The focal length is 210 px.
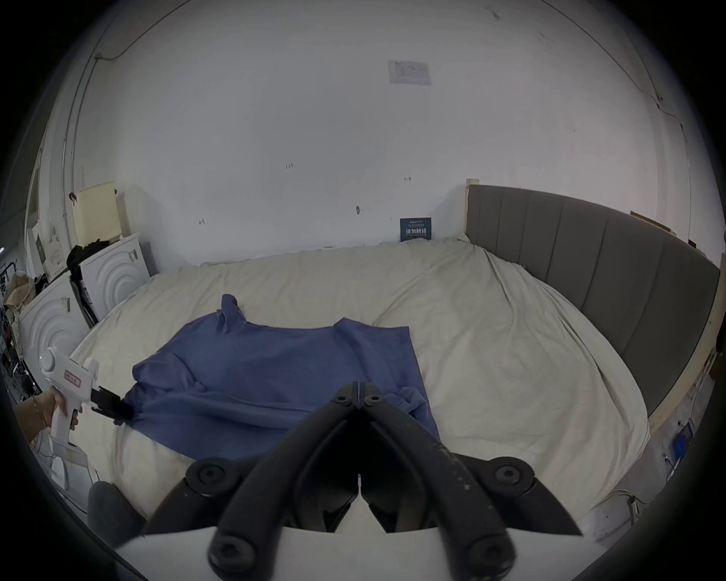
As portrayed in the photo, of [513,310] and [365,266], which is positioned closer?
[513,310]

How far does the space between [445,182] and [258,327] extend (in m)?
1.105

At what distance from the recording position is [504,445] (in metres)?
0.203

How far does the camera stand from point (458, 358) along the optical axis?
358mm

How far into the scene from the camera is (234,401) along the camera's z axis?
29.8 centimetres

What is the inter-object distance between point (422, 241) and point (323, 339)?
830 millimetres

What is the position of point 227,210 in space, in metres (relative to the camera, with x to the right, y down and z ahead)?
(-0.783, -0.464, 1.028)

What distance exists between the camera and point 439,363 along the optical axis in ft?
1.162

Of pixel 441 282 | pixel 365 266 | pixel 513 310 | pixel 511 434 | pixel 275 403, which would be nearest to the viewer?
pixel 511 434

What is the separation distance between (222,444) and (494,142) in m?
1.591

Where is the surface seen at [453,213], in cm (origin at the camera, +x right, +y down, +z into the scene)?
(50.2, -43.3, 108.4)

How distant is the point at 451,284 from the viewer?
1.937 ft

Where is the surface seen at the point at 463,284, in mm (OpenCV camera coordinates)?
(292, -20, 581)

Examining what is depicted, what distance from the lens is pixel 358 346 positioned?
378mm

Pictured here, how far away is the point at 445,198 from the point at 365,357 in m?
1.029

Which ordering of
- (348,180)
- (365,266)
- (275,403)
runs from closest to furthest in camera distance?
(275,403) → (365,266) → (348,180)

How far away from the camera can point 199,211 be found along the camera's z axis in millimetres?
1012

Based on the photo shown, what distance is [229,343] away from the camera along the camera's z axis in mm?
423

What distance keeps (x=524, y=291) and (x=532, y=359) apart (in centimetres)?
24.3

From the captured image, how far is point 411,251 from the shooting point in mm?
905

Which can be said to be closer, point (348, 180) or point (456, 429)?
point (456, 429)

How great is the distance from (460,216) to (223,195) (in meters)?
1.361

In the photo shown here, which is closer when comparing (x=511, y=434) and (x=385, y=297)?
(x=511, y=434)
